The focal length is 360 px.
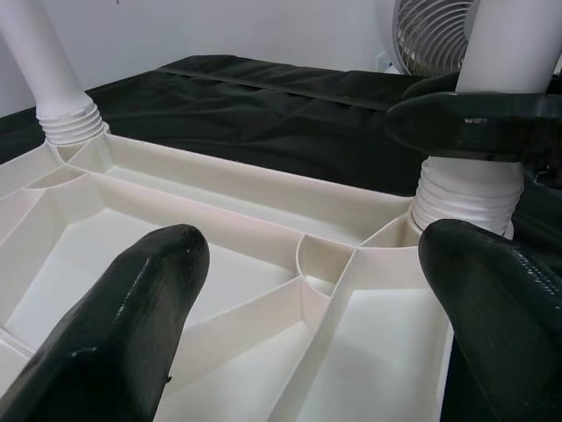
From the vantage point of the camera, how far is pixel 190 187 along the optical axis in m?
0.29

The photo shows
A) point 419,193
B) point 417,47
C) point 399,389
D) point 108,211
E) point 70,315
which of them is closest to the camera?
point 70,315

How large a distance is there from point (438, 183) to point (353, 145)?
17.7cm

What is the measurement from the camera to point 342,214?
239mm

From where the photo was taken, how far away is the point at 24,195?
0.864 feet

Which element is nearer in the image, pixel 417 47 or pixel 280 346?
pixel 280 346

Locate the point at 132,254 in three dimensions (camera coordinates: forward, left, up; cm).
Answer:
(7.3, 3.3, -0.9)

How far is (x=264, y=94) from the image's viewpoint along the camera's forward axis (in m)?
0.51

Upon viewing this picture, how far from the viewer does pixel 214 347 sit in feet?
0.56

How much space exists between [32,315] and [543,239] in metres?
0.31

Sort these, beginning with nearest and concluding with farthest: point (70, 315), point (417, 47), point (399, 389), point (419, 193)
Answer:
point (70, 315) < point (399, 389) < point (419, 193) < point (417, 47)

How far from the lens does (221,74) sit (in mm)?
609

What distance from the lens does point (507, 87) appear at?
0.15m

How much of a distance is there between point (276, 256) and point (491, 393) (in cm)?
15.2

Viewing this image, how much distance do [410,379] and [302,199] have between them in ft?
0.43

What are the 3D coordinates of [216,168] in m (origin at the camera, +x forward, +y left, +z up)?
(0.272, 0.054, 0.032)

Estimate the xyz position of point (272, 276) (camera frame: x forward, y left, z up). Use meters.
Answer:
(0.208, 0.008, -0.040)

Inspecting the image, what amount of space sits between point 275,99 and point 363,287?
354 millimetres

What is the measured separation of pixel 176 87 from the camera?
21.97 inches

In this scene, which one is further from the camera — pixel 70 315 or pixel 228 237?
pixel 228 237

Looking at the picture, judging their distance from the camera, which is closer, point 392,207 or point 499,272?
point 499,272

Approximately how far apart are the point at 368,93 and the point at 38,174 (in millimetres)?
396

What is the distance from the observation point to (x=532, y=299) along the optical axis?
6.2 centimetres
